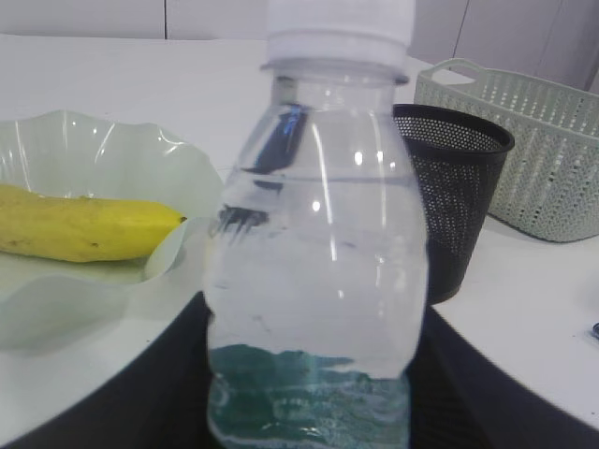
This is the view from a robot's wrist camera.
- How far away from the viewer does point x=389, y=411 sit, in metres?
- Looking through the camera, point x=389, y=411 is about 0.087m away.
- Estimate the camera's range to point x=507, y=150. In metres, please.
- The range from the camera to point x=507, y=150 is 0.248m.
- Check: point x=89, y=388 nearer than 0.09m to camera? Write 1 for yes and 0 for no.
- 0
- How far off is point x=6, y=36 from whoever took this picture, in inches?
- Relative to the camera, point x=6, y=36 sits at a depth of 27.2in.
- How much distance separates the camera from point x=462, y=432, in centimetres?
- The depth of point x=462, y=432 is 7.5cm.
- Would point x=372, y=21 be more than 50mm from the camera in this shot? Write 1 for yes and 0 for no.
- 1
